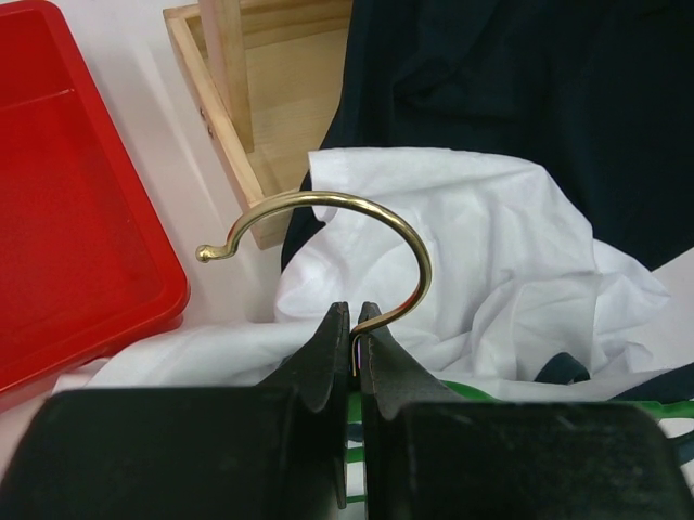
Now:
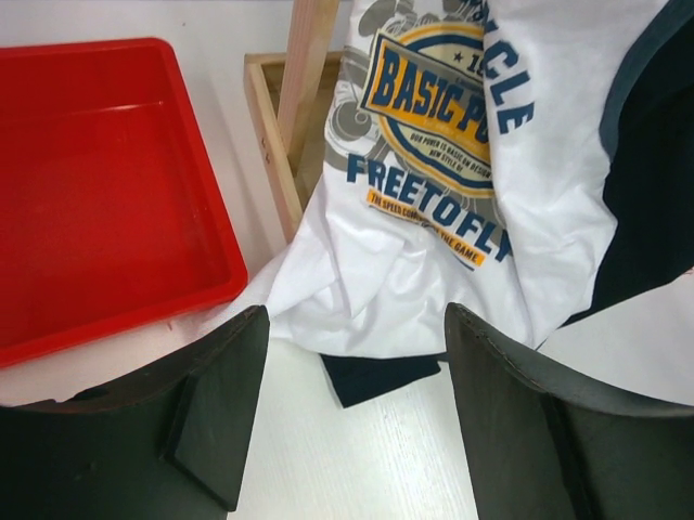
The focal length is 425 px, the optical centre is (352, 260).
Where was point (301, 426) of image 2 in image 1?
hidden
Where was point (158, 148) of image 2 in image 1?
[74, 148]
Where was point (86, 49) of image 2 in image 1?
out of view
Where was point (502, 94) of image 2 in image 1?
out of view
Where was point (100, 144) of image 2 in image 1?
out of view
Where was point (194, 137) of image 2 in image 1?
[97, 114]
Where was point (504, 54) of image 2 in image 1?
out of view
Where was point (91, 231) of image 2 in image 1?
out of view
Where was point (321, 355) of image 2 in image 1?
hidden
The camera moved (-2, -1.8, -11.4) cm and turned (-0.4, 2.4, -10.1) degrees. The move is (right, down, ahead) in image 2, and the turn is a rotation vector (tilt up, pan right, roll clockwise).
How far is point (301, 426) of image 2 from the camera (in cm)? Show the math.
Match in image 1: hidden, so can't triangulate
Depth by eye ≈ 39.8 cm
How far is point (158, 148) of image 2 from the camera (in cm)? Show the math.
Match in image 1: (74, 148)
Lens distortion: small
Corrected for the turn = (74, 148) rotated by (0.4, -2.4, 10.1) degrees = (73, 92)
Disparity in x = 73 − 158 = -85 px
Pixels from centre = 73 − 352 = -279 px
Depth = (focal length × move right − pixels from centre × move ahead) ÷ disparity = (425 × (-2) − (-279) × (-11.4)) ÷ (-85) = (-850 − 3180.6) ÷ (-85) = -4030.6 ÷ (-85) = 47.4 cm
